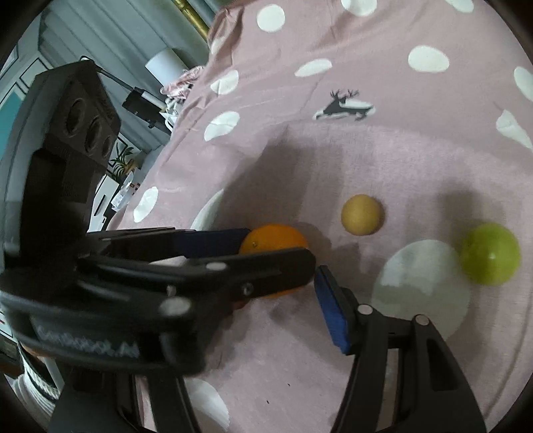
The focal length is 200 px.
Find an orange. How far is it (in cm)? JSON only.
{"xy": [275, 241], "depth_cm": 11.1}
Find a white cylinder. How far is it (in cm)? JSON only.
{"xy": [163, 65], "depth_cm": 69.4}
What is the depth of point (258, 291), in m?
0.071
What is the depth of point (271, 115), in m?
0.252
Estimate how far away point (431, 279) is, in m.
0.090
